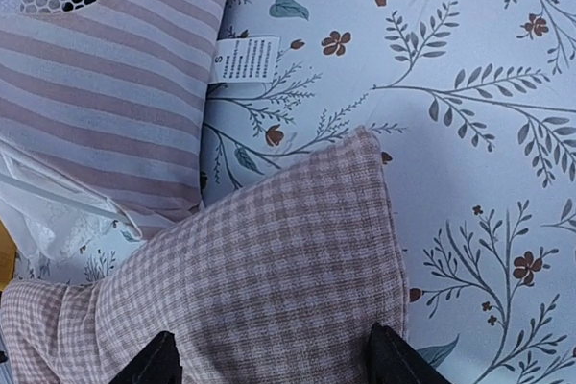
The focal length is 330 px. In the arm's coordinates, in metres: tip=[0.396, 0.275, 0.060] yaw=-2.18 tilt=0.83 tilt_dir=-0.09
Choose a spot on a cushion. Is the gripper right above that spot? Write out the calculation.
Cushion: at (272, 284)
Where the gripper would land: (274, 347)
Error right in the image ≈ 0.002 m
Error up in the image ≈ 0.021 m
Image right, in the arm's axes = (cos(yaw), sin(yaw)) = (cos(-2.18), sin(-2.18)) = (-0.572, -0.820)
Image up, in the arm's axes = (-sin(yaw), cos(yaw)) = (0.820, -0.572)
Move = error right * image right + error up * image up = 0.002 * (-0.572, -0.820) + 0.021 * (0.820, -0.572) = (0.016, -0.014) m
Goal = tip + move = (0.396, 0.275) + (0.016, -0.014) = (0.412, 0.261) m
Length of the move = sqrt(0.016^2 + (-0.014)^2) = 0.021 m
Lined up (within 0.02 m)? 0.021 >= 0.02, so no
